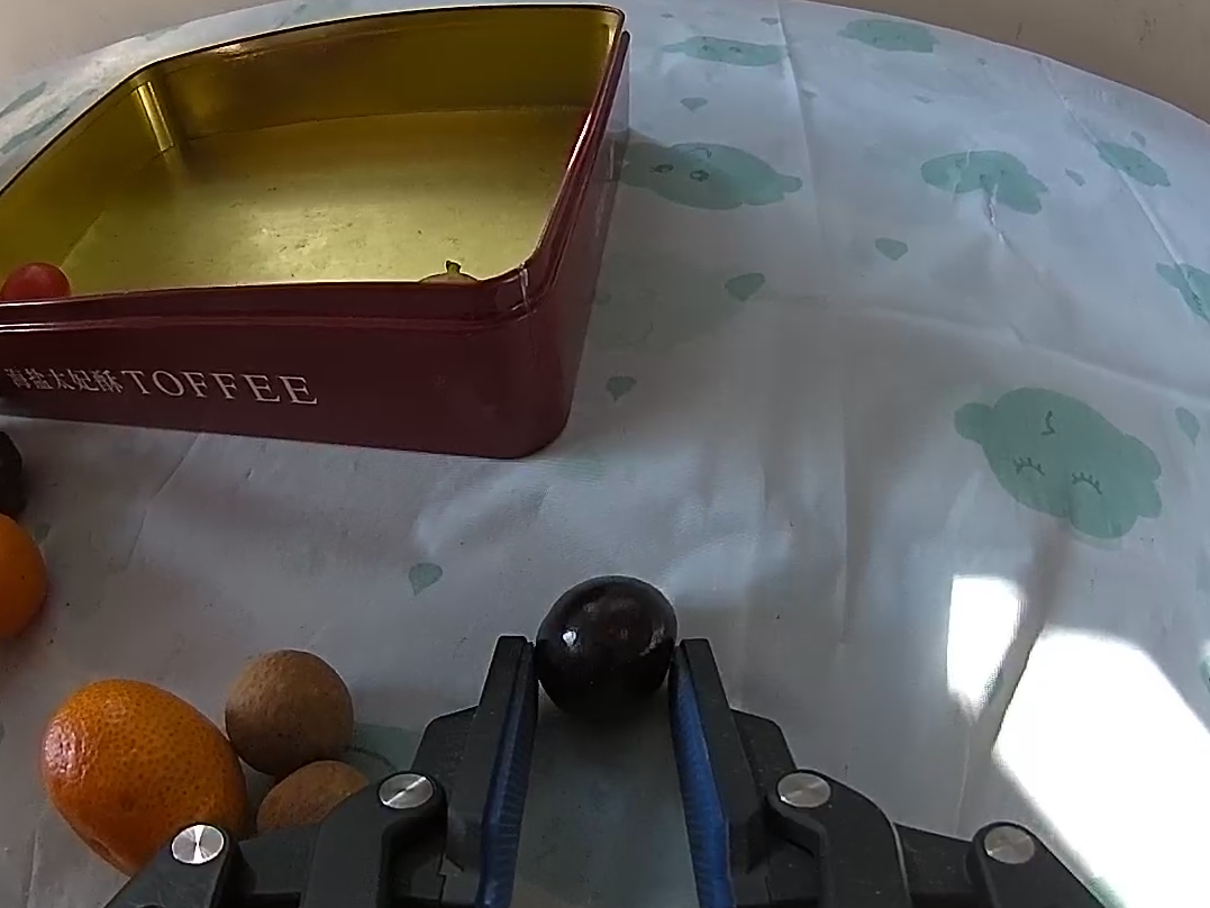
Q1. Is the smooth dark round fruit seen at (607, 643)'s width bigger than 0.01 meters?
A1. Yes.

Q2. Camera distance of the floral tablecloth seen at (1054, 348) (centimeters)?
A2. 18

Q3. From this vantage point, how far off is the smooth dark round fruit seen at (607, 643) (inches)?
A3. 4

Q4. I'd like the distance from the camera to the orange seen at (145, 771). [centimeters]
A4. 9

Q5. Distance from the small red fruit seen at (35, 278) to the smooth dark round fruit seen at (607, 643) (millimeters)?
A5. 237

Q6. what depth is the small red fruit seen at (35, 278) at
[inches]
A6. 7

